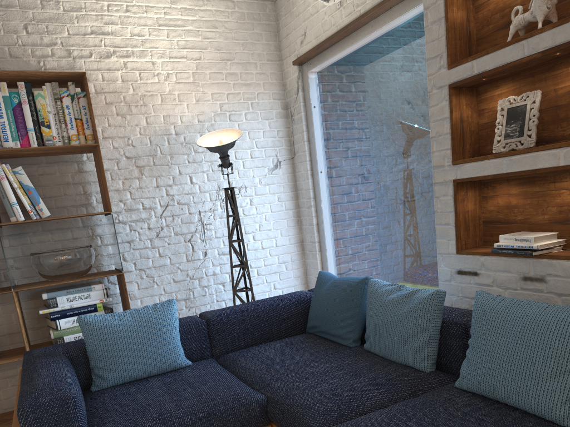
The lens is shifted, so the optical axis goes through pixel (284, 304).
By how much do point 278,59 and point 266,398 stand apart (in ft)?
9.68

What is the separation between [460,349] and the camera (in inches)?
86.9

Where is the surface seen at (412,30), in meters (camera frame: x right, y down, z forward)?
(0.73, -1.57, 2.80)

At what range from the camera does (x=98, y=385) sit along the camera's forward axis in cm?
253

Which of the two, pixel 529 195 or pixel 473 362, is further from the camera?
pixel 529 195

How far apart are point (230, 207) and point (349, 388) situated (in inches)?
89.1

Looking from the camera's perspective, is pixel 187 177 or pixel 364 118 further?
pixel 187 177

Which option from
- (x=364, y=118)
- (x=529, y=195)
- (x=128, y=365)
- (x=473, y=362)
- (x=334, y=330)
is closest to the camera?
(x=473, y=362)

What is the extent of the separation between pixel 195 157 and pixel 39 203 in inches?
48.0

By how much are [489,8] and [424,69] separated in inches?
22.2

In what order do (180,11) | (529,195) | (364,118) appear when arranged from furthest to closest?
(180,11)
(364,118)
(529,195)

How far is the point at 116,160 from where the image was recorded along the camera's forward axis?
11.5 ft

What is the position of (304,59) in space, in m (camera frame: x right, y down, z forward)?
(0.15, -1.83, 3.63)

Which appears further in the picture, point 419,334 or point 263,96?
point 263,96

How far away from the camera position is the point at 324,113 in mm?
3742

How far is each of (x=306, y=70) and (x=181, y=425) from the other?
2903 millimetres

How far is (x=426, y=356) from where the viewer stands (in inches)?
87.7

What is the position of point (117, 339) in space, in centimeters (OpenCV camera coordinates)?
(-88, 19, 254)

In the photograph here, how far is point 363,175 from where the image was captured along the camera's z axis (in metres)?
3.47

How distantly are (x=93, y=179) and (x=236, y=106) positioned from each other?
1.26 m

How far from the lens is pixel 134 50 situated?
3459mm

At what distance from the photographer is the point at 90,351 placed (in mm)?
2540

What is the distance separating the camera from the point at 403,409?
1.87 metres
